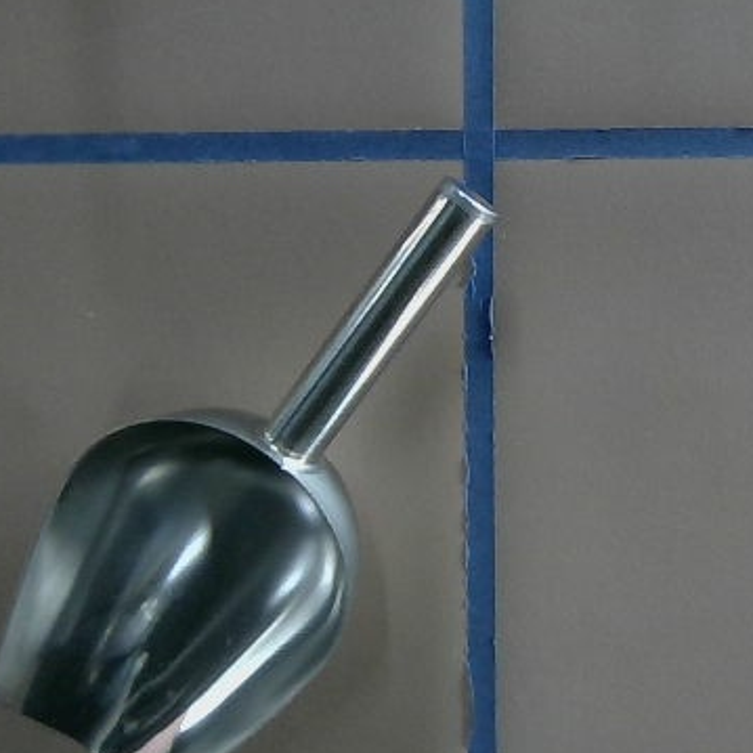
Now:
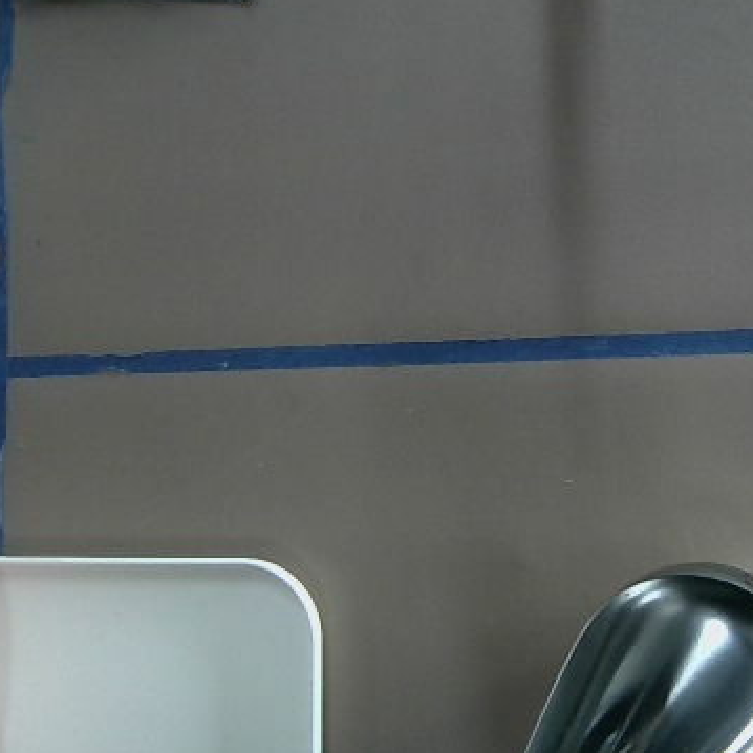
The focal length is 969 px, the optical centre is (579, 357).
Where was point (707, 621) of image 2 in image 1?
[205, 475]
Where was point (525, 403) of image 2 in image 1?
[35, 216]
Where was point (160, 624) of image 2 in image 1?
out of view
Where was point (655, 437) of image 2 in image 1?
[194, 260]
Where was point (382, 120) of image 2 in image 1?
out of view
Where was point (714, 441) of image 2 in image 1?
[265, 267]
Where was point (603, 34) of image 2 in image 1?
out of view
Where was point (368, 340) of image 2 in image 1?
out of view
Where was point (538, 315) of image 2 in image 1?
[50, 105]
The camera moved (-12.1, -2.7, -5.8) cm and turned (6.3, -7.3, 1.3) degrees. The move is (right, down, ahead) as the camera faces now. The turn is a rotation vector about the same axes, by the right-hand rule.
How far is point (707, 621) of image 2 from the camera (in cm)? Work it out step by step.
Same point in image 1: (205, 475)
Lens distortion: small
Corrected for the turn = (205, 475) rotated by (-6.3, 7.3, -1.3) degrees = (339, 585)
Parallax in x = 339 − 707 = -368 px
Pixels from centre = 339 − 579 = -240 px
Depth = (focal length × move right − pixels from centre × move ahead) ÷ parallax = (969 × (-12.1) − (-240) × (-5.8)) ÷ (-368) = (-11724.9 − 1392) ÷ (-368) = -13116.9 ÷ (-368) = 35.6 cm
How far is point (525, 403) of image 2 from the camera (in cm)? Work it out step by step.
Same point in image 1: (35, 216)
Lens distortion: small
Corrected for the turn = (35, 216) rotated by (-6.3, 7.3, -1.3) degrees = (190, 339)
Parallax in x = 190 − 525 = -335 px
Pixels from centre = 190 − 579 = -389 px
Depth = (focal length × move right − pixels from centre × move ahead) ÷ parallax = (969 × (-12.1) − (-389) × (-5.8)) ÷ (-335) = (-11724.9 − 2256.2) ÷ (-335) = -13981.1 ÷ (-335) = 41.7 cm
